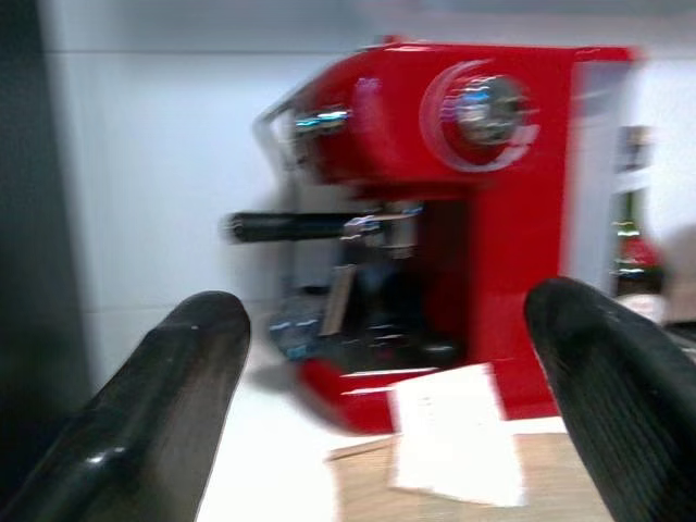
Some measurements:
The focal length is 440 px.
### For my depth test, please say which of the surface at [109, 37] and the surface at [534, 265] is the farther object.
The surface at [109, 37], by depth.

### Find the depth of the surface at [554, 133]. A rough figure will do.
It's 307 mm away.

### If I'm looking through this camera, how far away is the surface at [250, 386]? A rough figure will do.
424 mm, roughly.

### Does the gap between the lens and the surface at [621, 505] exceed 99 mm? Reply YES or NO.
NO.

### Could you check which is nearer to the camera, the surface at [195, 381] or the surface at [129, 104]?
The surface at [195, 381] is nearer.

